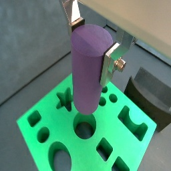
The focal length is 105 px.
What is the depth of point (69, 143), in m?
0.218
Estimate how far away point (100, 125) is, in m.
0.237
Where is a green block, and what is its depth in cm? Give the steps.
Position in the image: (47, 117)
Edge pixels: (17, 122), (154, 122)
Apparent span = 154 - 17 = 137 px
True span ≈ 31.8 cm
Distance = focal length × true span / apparent span = 105 × 31.8 / 137 = 24.4 cm
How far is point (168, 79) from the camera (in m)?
0.376
